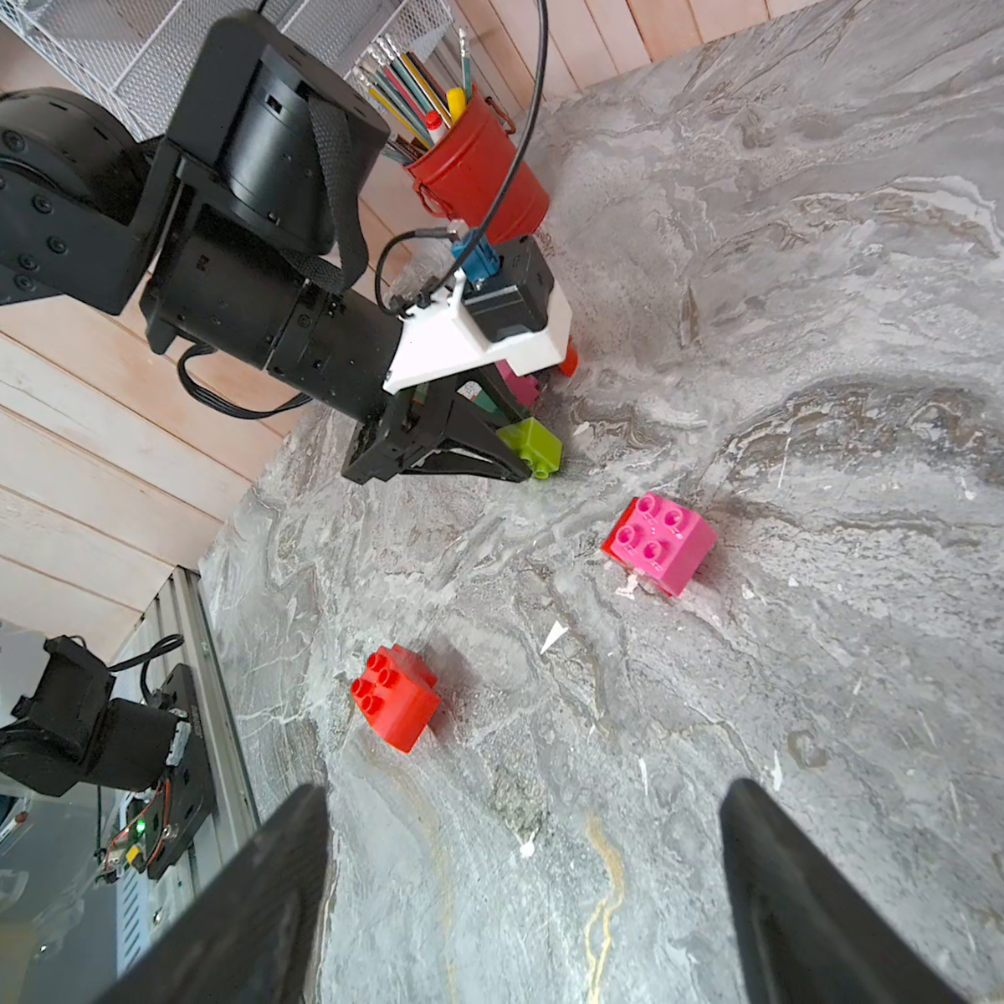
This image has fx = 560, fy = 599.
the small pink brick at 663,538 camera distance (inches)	9.8
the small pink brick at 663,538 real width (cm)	3.9
